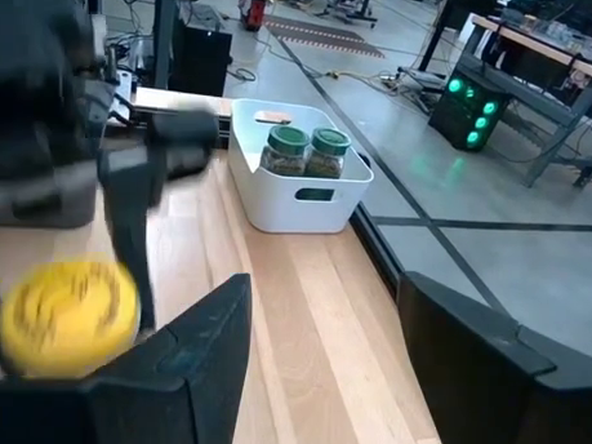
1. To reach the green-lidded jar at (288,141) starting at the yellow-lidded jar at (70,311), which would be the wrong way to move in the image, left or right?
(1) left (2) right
1
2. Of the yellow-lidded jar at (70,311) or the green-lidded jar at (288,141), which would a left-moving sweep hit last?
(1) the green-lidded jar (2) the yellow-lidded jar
2
